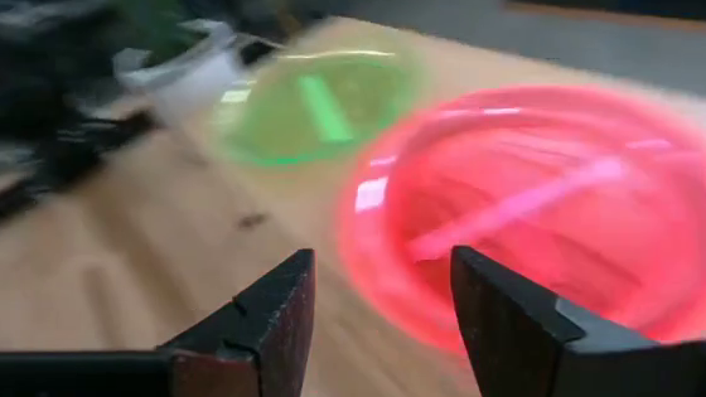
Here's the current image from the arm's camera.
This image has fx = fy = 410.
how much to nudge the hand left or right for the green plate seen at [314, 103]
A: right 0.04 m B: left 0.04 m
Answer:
B
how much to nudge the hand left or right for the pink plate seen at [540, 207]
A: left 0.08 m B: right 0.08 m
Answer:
B
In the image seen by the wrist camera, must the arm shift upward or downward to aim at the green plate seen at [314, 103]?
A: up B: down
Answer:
A
